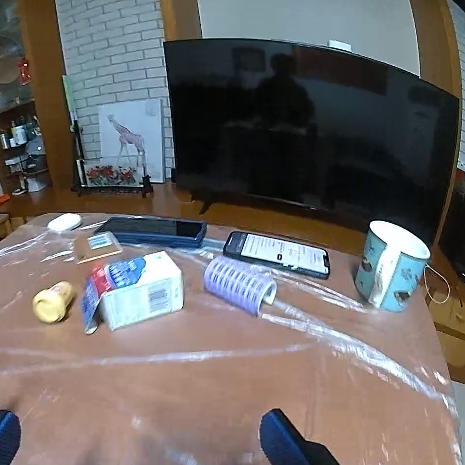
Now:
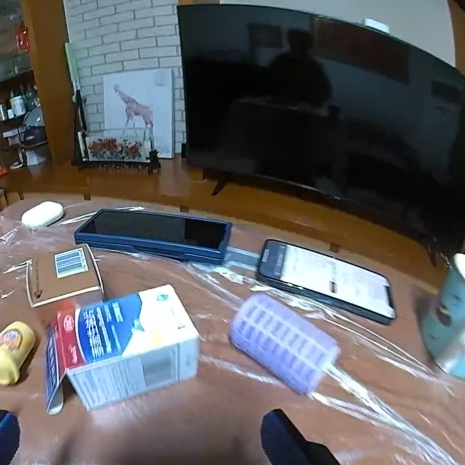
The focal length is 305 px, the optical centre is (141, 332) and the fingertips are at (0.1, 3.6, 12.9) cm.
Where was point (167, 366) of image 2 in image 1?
[163, 295]
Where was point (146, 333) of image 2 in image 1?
[150, 273]
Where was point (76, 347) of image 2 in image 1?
[107, 282]
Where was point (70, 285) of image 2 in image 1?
[100, 252]
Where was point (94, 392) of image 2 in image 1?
[117, 314]
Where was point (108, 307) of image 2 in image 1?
[125, 263]
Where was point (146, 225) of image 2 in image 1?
[146, 225]
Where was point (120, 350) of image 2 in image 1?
[135, 281]
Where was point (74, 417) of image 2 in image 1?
[103, 336]
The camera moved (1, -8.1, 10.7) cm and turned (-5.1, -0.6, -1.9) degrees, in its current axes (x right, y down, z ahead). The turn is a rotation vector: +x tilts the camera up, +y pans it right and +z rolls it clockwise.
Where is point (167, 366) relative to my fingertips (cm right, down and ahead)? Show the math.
Match in image 1: (163, 295)
Lens distortion: small
Corrected for the turn = (163, 295) rotated by (5.1, 0.6, 1.9) degrees = (168, 268)
Disparity in y = 268 − 366 = -98 px
Pixels from centre = 268 − 332 = -64 px
Depth = (focal length × move down − pixels from centre × move ahead) / disparity = (305 × (-8.1) − (-64) × 10.7) / (-98) = (-2470.5 − (-684.8)) / (-98) = -1785.7 / (-98) = 18.2 cm
Right of the camera = (x − centre x) × depth / focal length = (167 − 141) × 18.2 / 305 = 1.6 cm
Down from the camera = (y − centre y) × depth / focal length = (366 − 332) × 18.2 / 305 = 2.0 cm
Offset = (right, down, depth) − fingertips = (1.6, 2.0, 18.2) − (0.1, 3.6, 12.9) = (1.5, -1.6, 5.3) cm
Between the fingers? no
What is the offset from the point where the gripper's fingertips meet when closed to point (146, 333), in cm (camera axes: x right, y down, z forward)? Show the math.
Match in image 1: (150, 273)
Lens distortion: small
Corrected for the turn = (150, 273) rotated by (5.1, 0.6, 1.9) degrees = (156, 245)
Disparity in y = 245 − 333 = -88 px
Pixels from centre = 245 − 332 = -87 px
Depth = (focal length × move down − pixels from centre × move ahead) / disparity = (305 × (-8.1) − (-87) × 10.7) / (-88) = (-2470.5 − (-930.9)) / (-88) = -1539.6 / (-88) = 17.5 cm
Right of the camera = (x − centre x) × depth / focal length = (146 − 141) × 17.5 / 305 = 0.3 cm
Down from the camera = (y − centre y) × depth / focal length = (333 − 332) × 17.5 / 305 = 0.1 cm
Offset = (right, down, depth) − fingertips = (0.3, 0.1, 17.5) − (0.1, 3.6, 12.9) = (0.2, -3.5, 4.6) cm
Between the fingers? no
